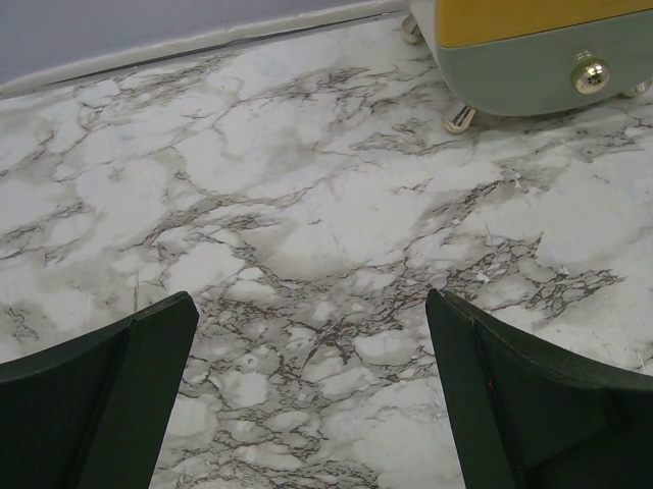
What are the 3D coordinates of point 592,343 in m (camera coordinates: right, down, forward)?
(0.164, 0.059, 0.248)

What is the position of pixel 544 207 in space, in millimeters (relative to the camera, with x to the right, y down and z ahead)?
(160, -32, 296)

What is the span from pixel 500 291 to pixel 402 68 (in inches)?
9.26

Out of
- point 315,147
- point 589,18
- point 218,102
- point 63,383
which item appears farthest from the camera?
point 218,102

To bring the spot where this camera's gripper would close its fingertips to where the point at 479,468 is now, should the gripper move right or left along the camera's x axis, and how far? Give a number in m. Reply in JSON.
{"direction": "right", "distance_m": 0.046}

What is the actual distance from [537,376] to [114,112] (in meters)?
0.433

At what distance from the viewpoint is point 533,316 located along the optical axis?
0.850ft

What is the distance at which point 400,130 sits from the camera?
1.129 feet

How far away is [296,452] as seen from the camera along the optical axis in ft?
0.769

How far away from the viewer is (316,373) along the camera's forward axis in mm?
255

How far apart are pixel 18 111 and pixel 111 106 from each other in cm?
10.1

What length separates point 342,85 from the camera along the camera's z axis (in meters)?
0.377

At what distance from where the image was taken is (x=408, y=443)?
0.231 meters

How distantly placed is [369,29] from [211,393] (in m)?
0.378

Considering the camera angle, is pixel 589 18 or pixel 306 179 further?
pixel 306 179

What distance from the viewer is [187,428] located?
246 millimetres

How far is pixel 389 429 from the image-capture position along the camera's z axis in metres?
0.236

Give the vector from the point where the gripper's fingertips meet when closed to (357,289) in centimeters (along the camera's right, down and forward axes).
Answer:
(2.6, 0.9, 13.0)

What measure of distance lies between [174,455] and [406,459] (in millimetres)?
138

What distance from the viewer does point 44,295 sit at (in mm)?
299

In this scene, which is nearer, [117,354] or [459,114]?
[117,354]

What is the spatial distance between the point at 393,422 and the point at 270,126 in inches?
10.35

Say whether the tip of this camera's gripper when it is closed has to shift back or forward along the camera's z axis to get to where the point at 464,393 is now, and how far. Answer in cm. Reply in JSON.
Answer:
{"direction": "back", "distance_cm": 3.6}

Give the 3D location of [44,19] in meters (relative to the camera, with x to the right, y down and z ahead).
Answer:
(-0.288, -0.232, 0.399)

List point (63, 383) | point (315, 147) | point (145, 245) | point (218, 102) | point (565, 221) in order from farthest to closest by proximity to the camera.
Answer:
1. point (218, 102)
2. point (315, 147)
3. point (145, 245)
4. point (565, 221)
5. point (63, 383)

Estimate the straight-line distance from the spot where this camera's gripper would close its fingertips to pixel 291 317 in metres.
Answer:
0.129
